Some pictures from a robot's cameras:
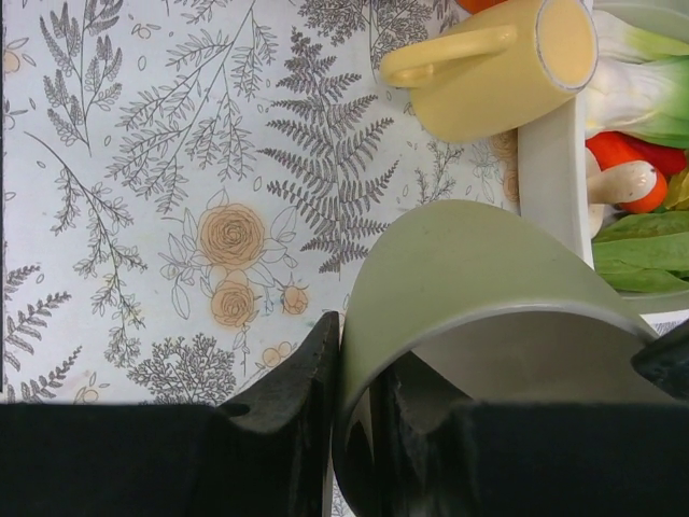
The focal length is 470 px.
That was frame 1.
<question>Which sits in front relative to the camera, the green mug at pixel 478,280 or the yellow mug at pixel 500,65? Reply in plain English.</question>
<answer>Pretty sure it's the green mug.</answer>
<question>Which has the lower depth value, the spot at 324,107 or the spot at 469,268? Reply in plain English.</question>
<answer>That would be the spot at 469,268.</answer>
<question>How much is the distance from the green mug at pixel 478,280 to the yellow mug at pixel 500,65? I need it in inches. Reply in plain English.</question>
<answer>8.3 inches or so.</answer>
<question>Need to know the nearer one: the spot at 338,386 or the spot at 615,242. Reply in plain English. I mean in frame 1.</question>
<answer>The closer one is the spot at 338,386.</answer>
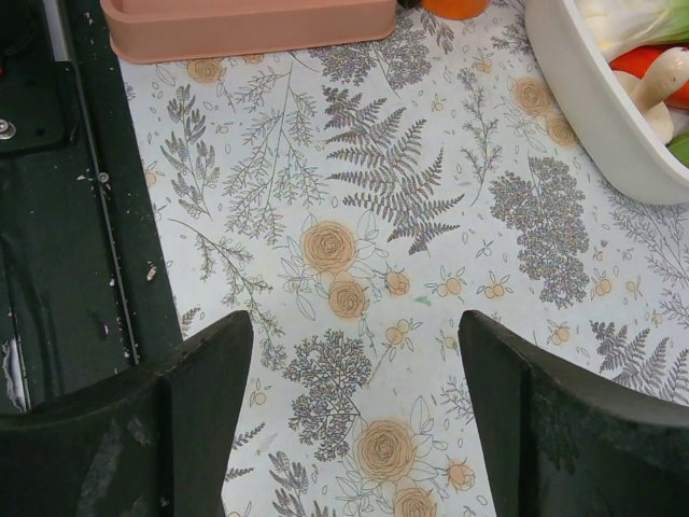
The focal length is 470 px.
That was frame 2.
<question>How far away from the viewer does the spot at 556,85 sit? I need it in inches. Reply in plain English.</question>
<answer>About 15.8 inches.</answer>
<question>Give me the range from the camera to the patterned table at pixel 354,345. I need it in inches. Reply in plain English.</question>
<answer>Roughly 12.9 inches.</answer>
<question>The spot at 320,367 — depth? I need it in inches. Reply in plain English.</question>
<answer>The depth is 12.6 inches.</answer>
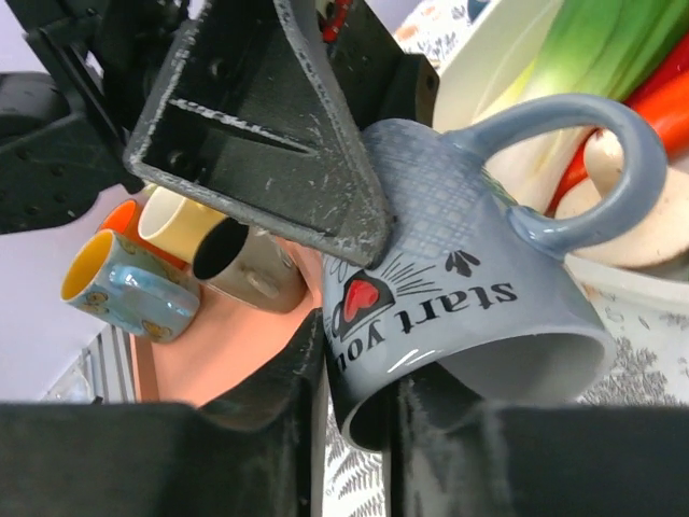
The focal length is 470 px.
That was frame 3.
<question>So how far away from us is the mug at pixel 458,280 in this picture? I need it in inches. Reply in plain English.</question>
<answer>The mug at pixel 458,280 sits about 4.0 inches away.</answer>
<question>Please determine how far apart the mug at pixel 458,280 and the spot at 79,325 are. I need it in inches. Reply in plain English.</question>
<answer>Straight line: 27.5 inches.</answer>
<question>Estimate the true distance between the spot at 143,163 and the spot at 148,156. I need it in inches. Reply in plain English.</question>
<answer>That's roughly 0.1 inches.</answer>
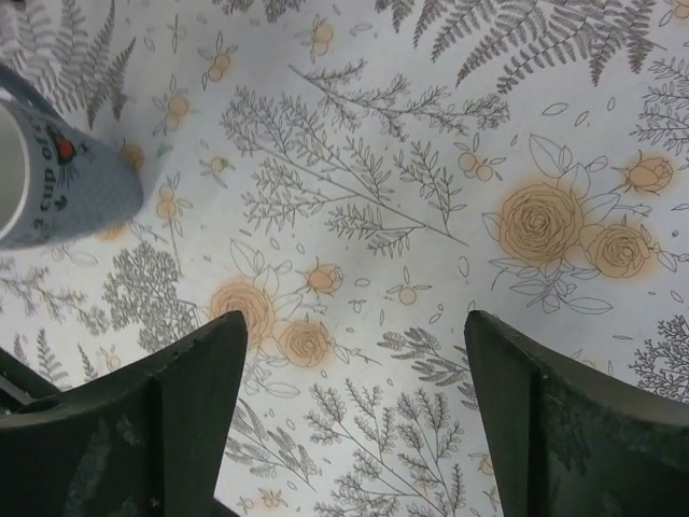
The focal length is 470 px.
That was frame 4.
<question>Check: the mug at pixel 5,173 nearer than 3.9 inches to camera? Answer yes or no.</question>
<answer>No</answer>
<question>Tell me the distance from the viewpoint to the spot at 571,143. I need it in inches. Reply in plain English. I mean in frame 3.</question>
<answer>About 11.5 inches.</answer>
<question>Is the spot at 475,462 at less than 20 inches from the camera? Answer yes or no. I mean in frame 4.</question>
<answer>Yes</answer>
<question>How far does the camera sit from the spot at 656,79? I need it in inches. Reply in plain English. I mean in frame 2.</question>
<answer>That's 13.8 inches.</answer>
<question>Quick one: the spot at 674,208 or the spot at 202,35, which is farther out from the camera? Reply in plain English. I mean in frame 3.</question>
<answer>The spot at 674,208 is further.</answer>
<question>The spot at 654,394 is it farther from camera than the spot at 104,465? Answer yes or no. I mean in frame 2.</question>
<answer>Yes</answer>
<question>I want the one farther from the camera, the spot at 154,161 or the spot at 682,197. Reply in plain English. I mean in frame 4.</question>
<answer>My answer is the spot at 154,161.</answer>
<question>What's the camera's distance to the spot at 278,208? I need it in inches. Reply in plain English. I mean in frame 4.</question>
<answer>It's about 10.4 inches away.</answer>
